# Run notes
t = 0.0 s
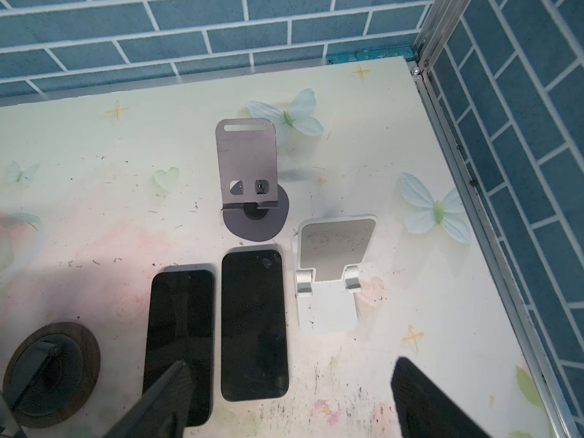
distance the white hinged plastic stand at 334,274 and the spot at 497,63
approximately 0.36 metres
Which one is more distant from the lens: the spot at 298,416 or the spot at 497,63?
the spot at 497,63
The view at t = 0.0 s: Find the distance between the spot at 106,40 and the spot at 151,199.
approximately 0.22 metres
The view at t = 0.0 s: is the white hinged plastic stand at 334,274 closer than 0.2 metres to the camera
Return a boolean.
false
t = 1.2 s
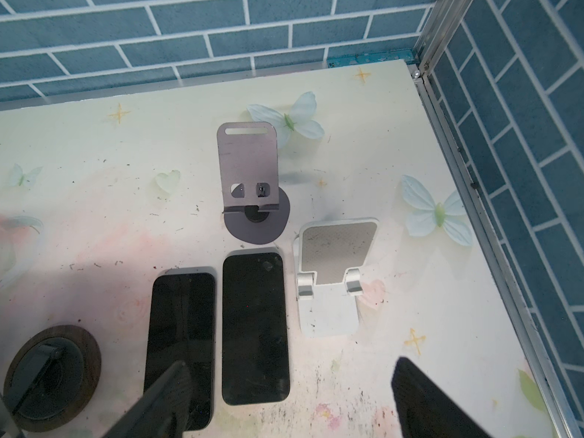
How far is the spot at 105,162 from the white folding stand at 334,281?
approximately 0.35 metres
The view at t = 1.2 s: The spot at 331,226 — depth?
approximately 0.20 metres
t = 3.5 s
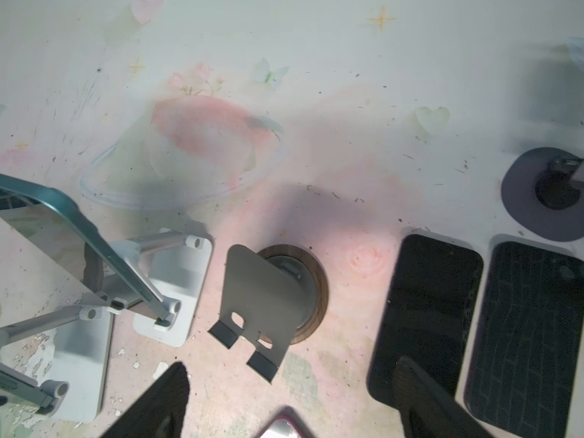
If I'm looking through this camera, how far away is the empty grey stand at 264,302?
approximately 0.18 metres
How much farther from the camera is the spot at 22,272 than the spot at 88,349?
approximately 0.04 metres
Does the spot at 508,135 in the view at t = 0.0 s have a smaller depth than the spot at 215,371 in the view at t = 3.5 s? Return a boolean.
false
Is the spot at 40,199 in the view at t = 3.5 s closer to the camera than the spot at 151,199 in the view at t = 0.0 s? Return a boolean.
true
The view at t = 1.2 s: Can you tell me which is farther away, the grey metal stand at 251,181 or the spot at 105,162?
the spot at 105,162
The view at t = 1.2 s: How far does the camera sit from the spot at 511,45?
approximately 0.34 metres
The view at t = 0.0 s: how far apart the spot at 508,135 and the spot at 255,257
approximately 0.38 metres
